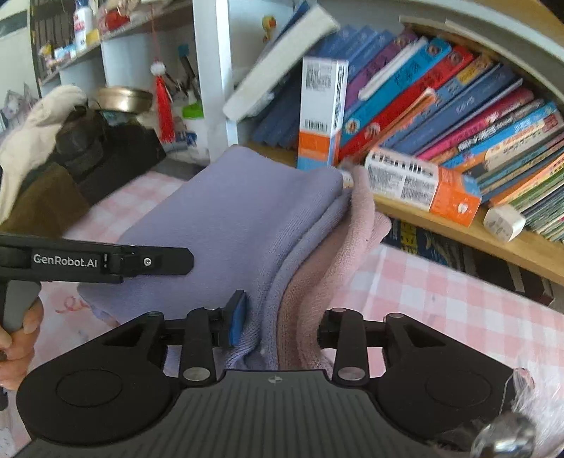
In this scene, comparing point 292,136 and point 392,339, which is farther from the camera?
point 292,136

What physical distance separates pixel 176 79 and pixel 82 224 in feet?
1.442

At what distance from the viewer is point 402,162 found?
0.272 metres

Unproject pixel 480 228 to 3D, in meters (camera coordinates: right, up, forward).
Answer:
(0.249, 0.007, 0.243)

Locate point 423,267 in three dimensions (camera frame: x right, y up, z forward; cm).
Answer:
(16.6, -3.7, 25.5)

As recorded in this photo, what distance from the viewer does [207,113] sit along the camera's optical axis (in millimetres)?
310

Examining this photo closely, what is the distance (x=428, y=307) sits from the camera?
21.7 cm

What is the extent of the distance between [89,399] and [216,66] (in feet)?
1.067

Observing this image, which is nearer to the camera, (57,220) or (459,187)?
(459,187)

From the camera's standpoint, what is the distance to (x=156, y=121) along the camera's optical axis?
1.571 feet

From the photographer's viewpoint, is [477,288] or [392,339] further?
[477,288]

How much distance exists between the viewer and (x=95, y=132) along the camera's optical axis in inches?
14.81

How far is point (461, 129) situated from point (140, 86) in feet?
2.345

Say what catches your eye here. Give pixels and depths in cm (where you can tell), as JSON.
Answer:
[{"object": "folded pink garment", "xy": [306, 292]}, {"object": "black bag", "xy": [116, 155], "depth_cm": 39.9}, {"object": "folded lavender knit garment", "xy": [229, 211]}, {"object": "wooden bookshelf", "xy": [494, 242], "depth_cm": 22.6}]

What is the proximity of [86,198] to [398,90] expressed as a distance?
1.541 feet

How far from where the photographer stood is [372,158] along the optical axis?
279mm

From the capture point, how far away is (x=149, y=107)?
487 millimetres

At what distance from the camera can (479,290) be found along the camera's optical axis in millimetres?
223
